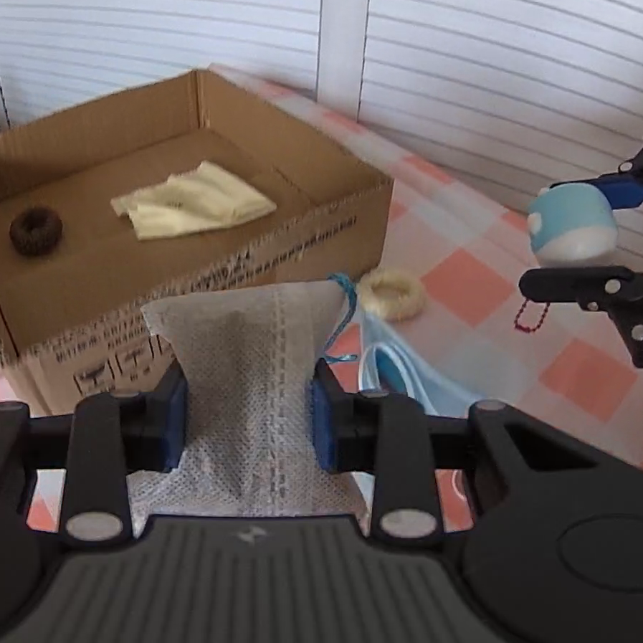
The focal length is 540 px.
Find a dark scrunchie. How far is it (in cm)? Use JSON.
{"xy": [36, 229], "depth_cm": 38.3}
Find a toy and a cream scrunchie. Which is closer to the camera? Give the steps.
Toy: at (570, 221), depth: about 21.1 cm
Cream scrunchie: at (394, 296), depth: about 35.2 cm
Comparison: 21.1 < 35.2
Closer to the camera: toy
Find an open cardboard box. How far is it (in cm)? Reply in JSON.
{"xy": [258, 256], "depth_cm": 28.4}
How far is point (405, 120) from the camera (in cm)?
54.8
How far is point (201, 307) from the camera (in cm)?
14.7
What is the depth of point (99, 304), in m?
0.334
